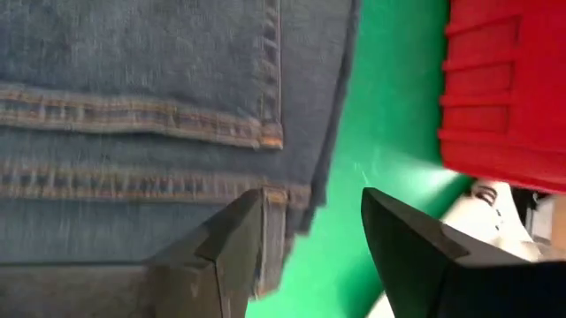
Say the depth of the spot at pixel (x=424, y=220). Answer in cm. 7.7
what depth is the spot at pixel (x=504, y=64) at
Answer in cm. 22.5
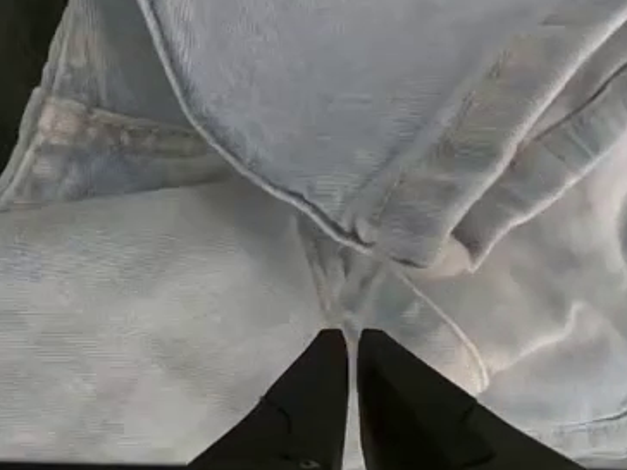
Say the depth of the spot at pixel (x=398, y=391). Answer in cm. 8.0
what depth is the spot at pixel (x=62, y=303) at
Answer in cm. 12.6
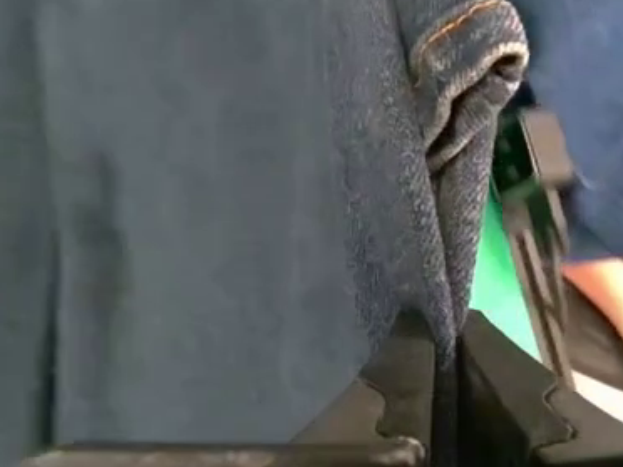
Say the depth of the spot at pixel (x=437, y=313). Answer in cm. 9.2
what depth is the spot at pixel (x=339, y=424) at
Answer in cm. 6.2
